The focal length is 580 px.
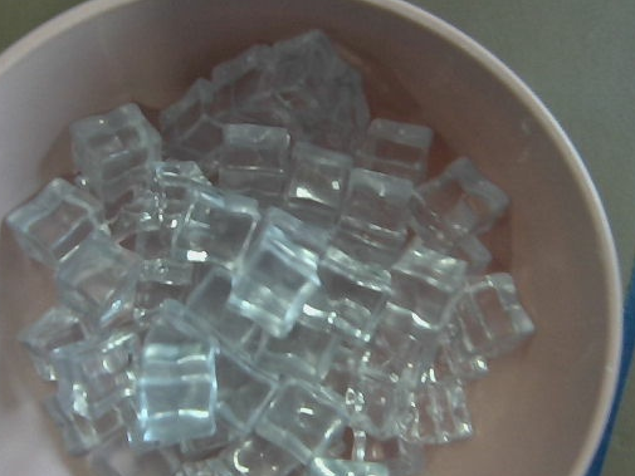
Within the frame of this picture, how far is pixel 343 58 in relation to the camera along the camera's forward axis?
17.7 cm

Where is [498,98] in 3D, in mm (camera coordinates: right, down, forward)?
(47, -37, 155)

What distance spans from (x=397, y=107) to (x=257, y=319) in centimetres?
8.5

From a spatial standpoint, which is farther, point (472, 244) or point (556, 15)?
point (556, 15)

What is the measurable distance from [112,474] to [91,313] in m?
0.062

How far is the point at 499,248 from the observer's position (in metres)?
0.203

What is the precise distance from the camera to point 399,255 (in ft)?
0.637

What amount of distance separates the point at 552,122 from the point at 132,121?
13.1cm

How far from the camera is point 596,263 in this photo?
0.528 feet

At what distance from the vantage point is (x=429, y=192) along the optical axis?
0.639 feet

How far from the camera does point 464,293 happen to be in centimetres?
19.8

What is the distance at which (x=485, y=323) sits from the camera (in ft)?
0.654

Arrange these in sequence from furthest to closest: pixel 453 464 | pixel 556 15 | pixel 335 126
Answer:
pixel 556 15, pixel 453 464, pixel 335 126

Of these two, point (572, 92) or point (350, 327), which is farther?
point (572, 92)

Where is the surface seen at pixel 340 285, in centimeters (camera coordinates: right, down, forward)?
(0.7, 1.6, 19.1)

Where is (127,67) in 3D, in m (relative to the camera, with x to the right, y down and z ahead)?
(-0.057, -0.051, 0.172)

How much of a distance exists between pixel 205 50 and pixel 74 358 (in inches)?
4.23

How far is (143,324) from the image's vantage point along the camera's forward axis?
0.635ft

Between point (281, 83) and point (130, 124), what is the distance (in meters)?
0.055

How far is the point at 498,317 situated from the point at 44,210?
157mm

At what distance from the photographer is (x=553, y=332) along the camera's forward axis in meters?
0.186

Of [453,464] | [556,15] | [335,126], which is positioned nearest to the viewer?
[335,126]
